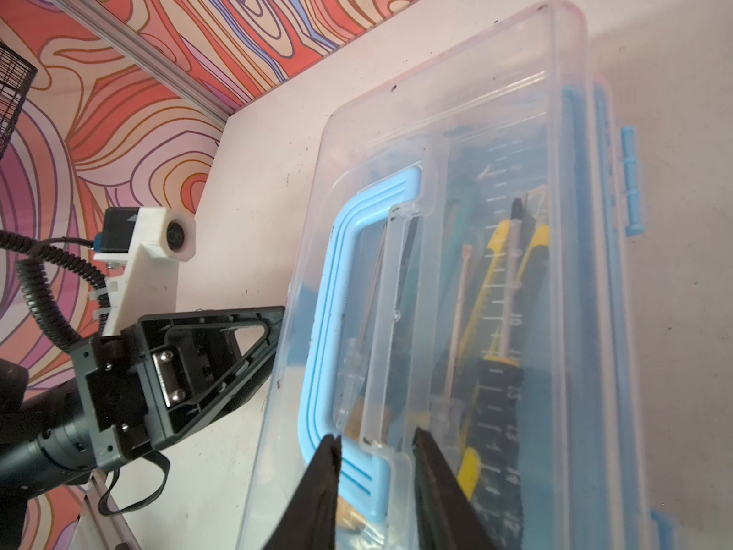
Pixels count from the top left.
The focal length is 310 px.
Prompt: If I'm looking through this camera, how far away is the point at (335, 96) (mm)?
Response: 451 millimeters

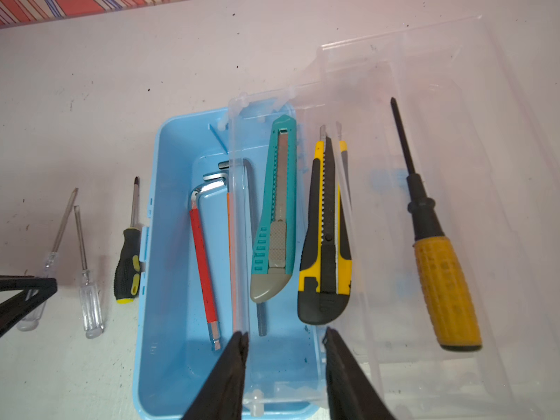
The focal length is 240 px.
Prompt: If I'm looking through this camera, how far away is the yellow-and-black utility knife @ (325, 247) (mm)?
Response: 178 millimeters

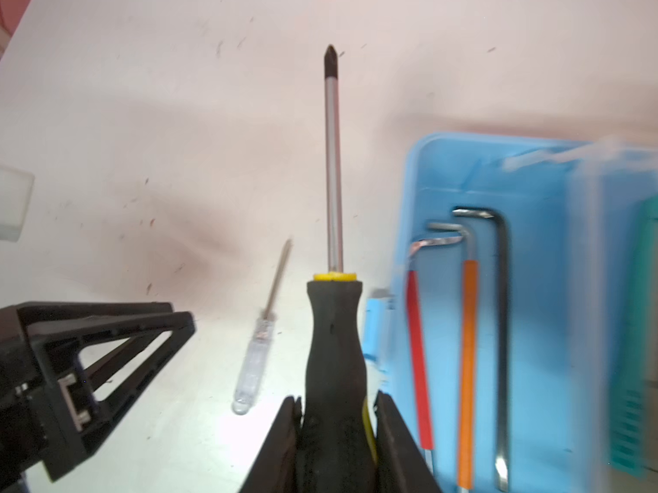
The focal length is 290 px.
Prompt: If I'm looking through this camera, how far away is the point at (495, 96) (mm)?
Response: 278 millimeters

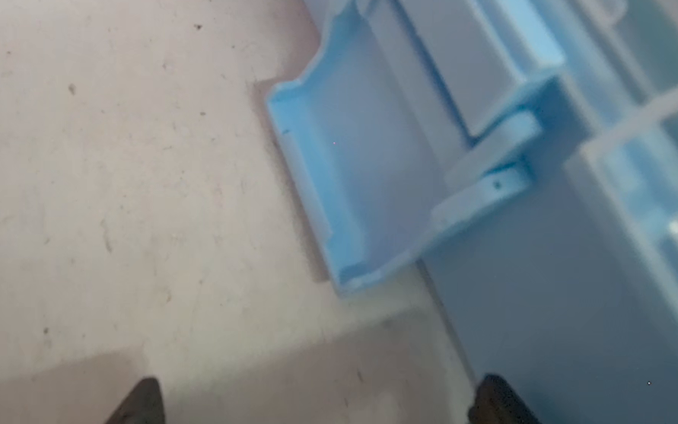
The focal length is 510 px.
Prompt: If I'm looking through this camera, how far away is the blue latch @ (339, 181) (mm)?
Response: 118 millimeters

